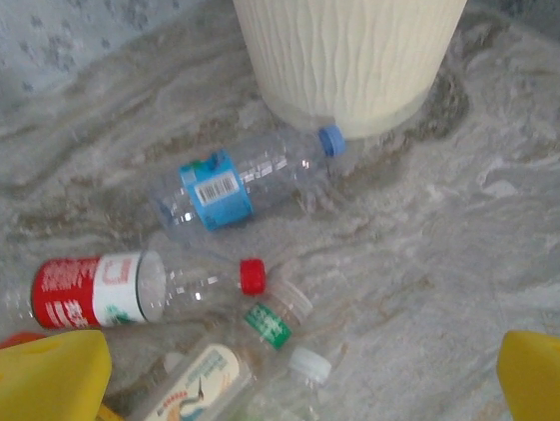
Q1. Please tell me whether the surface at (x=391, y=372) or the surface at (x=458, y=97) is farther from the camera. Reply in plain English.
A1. The surface at (x=458, y=97).

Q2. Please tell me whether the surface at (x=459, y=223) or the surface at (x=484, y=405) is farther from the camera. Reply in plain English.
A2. The surface at (x=459, y=223).

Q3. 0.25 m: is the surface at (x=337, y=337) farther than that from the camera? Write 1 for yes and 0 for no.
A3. 1

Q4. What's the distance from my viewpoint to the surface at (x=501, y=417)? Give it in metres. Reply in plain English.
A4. Maybe 0.305 m.

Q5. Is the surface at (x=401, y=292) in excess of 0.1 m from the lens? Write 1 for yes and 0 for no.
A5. 1

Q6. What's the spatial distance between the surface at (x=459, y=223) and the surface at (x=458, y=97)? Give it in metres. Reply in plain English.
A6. That's roughly 0.170 m.

